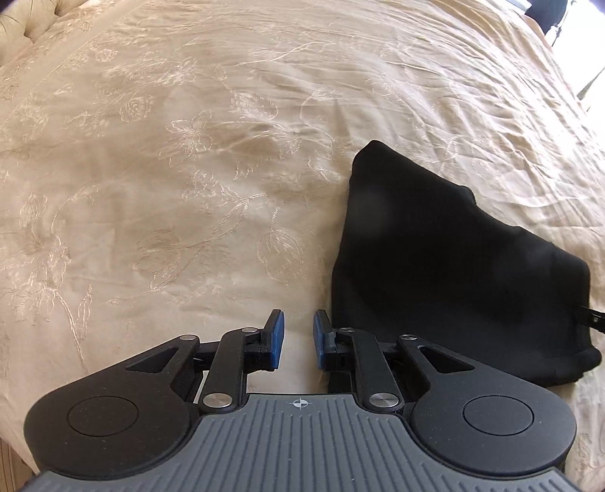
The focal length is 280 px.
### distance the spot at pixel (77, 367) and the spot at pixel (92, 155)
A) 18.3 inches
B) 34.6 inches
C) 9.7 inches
C) 9.7 inches

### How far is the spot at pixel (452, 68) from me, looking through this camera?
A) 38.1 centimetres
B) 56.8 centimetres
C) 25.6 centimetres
A) 38.1 centimetres

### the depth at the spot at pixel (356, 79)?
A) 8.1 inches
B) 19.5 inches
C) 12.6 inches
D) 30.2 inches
C) 12.6 inches

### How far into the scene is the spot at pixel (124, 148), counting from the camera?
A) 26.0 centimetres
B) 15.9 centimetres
A) 26.0 centimetres

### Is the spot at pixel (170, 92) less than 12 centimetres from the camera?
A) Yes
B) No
B) No

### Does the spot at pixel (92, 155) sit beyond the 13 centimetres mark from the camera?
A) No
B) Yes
B) Yes

